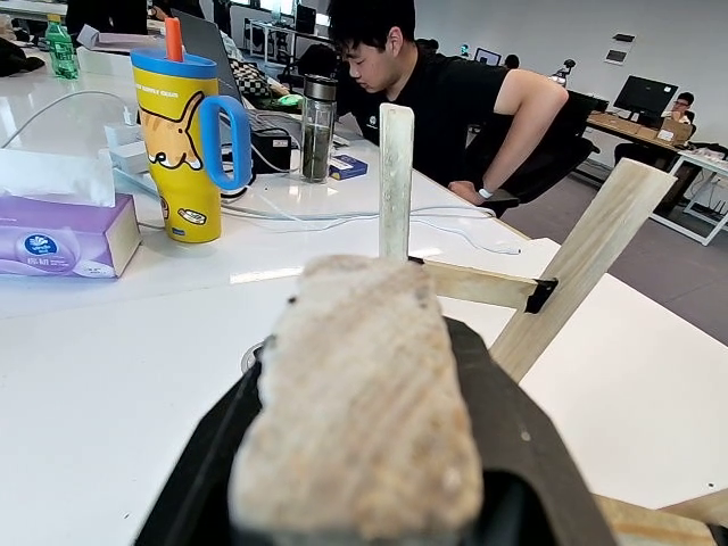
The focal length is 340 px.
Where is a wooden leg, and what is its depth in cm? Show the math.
Position in the image: (626, 218)
Endpoints: (559, 252), (597, 280)
Span in pixels = √((597 - 559)² + (280 - 252)²) = 47 px
Real span ≈ 2.7 cm
Depth = focal length × real span / span in pixels = 340 × 2.7 / 47 = 19.5 cm
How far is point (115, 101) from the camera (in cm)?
86.8
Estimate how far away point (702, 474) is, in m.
0.318
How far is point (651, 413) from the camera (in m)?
0.371
